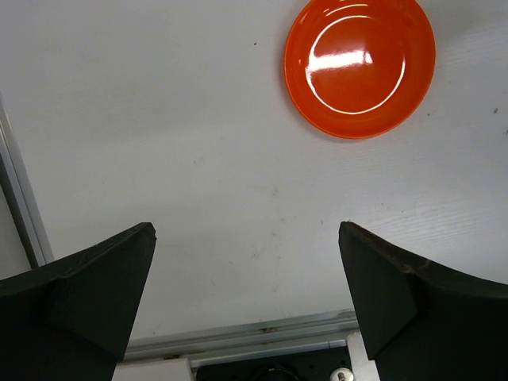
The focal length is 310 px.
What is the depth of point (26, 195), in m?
0.371
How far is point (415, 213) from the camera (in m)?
0.352
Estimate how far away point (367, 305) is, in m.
0.114
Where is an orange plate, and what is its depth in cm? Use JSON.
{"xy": [360, 57], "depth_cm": 31.6}
